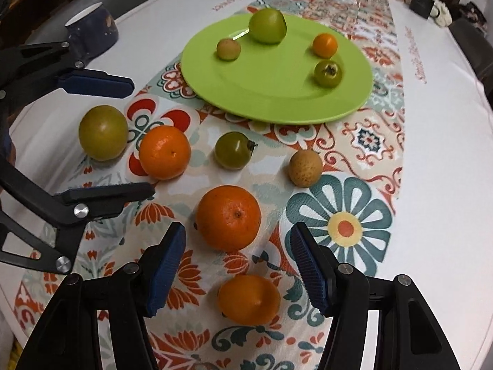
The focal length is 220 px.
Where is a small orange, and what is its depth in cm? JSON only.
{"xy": [250, 299], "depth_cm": 10.5}
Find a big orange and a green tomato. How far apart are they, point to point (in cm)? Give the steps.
Big orange: pixel (228, 218), depth ≈ 12.1 cm
Green tomato: pixel (234, 151), depth ≈ 15.4 cm
Gap in the image plane ≈ 4.1 cm
Depth gap = 15.4 − 12.1 = 3.3 cm
Total distance = √(gap in the image plane² + depth gap²) = √(4.1² + 3.3²) = 5.3 cm
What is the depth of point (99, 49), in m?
0.275
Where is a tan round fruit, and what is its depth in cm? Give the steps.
Location: (305, 168)
Opposite edges: (296, 186), (314, 151)
Apparent span = √((314 − 296)² + (186 − 151)²) = 39 px
Actual span ≈ 2.8 cm
Depth = focal length × actual span / apparent span = 220 × 2.8 / 39 = 15.8 cm
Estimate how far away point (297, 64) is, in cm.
22.2
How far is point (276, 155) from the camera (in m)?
0.175
